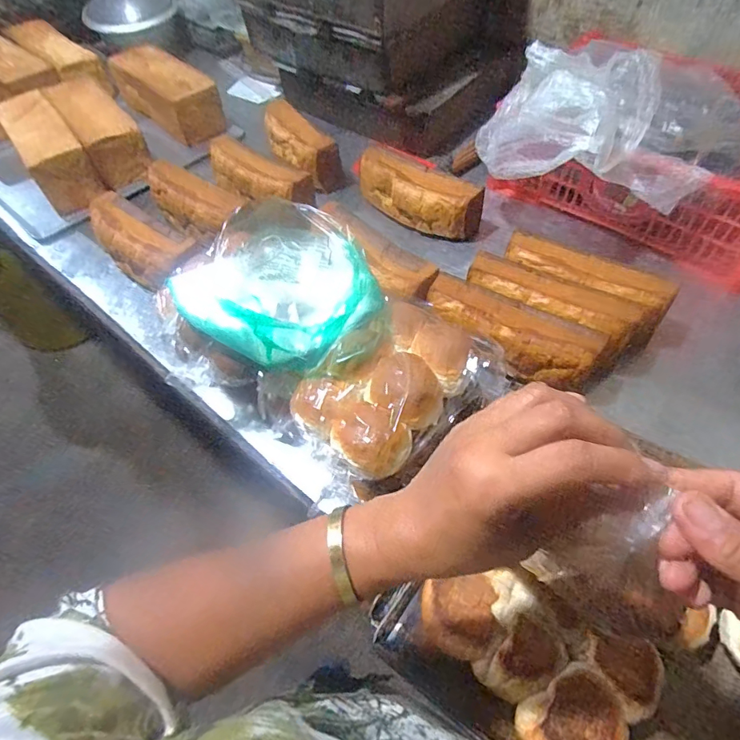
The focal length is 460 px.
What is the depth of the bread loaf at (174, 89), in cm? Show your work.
Endpoints: (114, 54), (224, 131)
True size ≈ 28.5 cm
Size in pixels = √((224 - 114)² + (131 - 54)²) = 134 px
Distance from the camera = focal length · true size / size in pixels = 460 · 28.5 / 134 = 97.8 cm
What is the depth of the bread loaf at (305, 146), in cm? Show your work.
Endpoints: (263, 117), (346, 183)
True size ≈ 19.1 cm
Size in pixels = √((346 - 263)² + (183 - 117)²) = 106 px
Distance from the camera = focal length · true size / size in pixels = 460 · 19.1 / 106 = 82.9 cm
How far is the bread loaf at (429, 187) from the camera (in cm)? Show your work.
Endpoints: (358, 168), (480, 223)
True size ≈ 21.8 cm
Size in pixels = √((480 - 358)² + (223 - 168)²) = 134 px
Distance from the camera = focal length · true size / size in pixels = 460 · 21.8 / 134 = 74.8 cm
